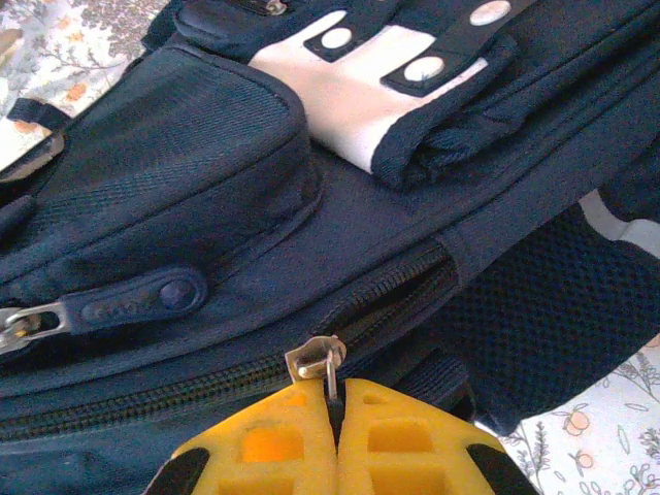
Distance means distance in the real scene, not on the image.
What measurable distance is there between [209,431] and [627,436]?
243mm

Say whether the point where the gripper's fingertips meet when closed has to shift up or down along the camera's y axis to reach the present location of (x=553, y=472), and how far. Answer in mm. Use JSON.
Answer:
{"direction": "down", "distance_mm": 89}

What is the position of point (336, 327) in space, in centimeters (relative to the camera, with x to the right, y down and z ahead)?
(0.1, 1.9, 9.6)

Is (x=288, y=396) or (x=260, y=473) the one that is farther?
(x=288, y=396)

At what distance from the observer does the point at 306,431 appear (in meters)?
0.068

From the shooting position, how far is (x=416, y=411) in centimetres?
7.4

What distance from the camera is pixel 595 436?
0.718ft

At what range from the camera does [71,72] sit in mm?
394

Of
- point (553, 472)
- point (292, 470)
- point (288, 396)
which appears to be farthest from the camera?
point (553, 472)

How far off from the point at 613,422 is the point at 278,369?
0.208 meters

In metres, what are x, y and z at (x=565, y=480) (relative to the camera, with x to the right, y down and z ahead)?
(0.127, 0.127, 0.217)

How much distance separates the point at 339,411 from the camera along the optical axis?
7.4cm

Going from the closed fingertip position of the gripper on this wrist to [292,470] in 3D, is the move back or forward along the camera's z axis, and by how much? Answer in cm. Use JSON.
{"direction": "back", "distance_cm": 3.5}

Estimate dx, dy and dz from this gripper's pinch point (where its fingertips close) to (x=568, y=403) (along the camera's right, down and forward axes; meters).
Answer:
(0.133, 0.053, 0.133)

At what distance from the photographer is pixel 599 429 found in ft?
0.718

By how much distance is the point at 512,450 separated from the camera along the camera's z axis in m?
0.227

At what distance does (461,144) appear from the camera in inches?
4.37

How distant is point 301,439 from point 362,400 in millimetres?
16

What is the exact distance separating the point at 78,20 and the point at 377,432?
20.04 inches

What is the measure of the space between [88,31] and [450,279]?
0.464 metres

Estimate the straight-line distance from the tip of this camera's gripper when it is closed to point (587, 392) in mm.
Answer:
200

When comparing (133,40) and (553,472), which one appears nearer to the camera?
(553,472)

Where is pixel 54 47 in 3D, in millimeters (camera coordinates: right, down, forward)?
(-287, -205, 409)

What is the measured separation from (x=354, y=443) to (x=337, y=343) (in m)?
0.024

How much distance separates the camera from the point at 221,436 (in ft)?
0.218

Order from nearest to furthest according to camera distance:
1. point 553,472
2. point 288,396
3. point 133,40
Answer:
1. point 288,396
2. point 553,472
3. point 133,40
